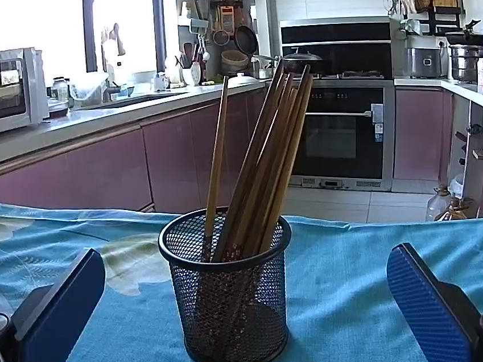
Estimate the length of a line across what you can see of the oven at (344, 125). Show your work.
Actual size ≈ 79.0 cm
Opposite edges: (341, 188), (347, 78)
Apparent size = √((347 − 341)² + (188 − 78)²) = 110 px
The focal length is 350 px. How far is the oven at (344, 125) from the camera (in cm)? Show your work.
Distance = focal length × actual size / apparent size = 350 × 79.0 / 110 = 251.4 cm
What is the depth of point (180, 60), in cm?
243.8
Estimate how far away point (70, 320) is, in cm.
8.2
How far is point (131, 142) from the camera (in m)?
1.220
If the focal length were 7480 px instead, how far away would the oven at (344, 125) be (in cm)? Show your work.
Distance = focal length × actual size / apparent size = 7480 × 79.0 / 110 = 5372.0 cm
